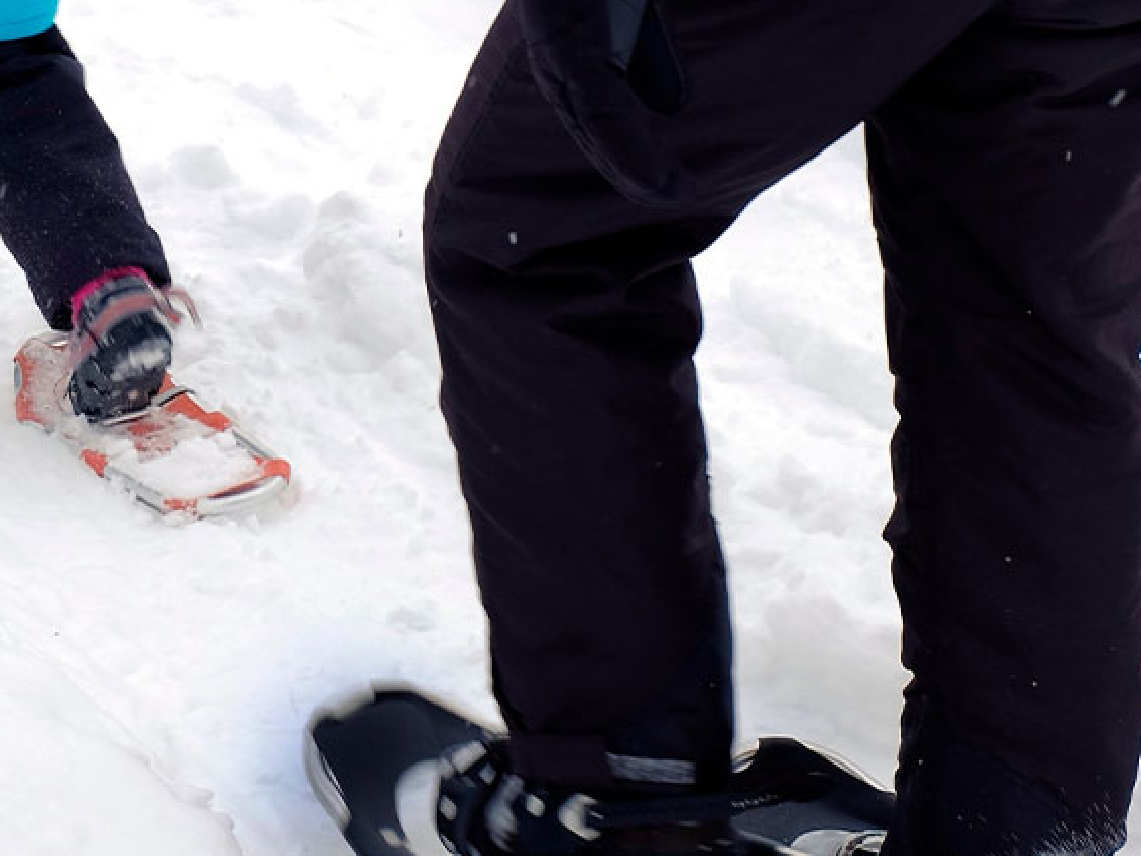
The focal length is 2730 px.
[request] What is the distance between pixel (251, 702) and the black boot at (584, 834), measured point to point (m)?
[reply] 0.56
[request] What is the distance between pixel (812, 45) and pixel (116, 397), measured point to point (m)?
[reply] 1.40
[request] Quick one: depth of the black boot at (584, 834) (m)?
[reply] 2.70
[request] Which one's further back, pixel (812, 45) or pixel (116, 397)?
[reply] pixel (116, 397)
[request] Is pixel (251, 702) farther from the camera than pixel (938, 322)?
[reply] Yes.
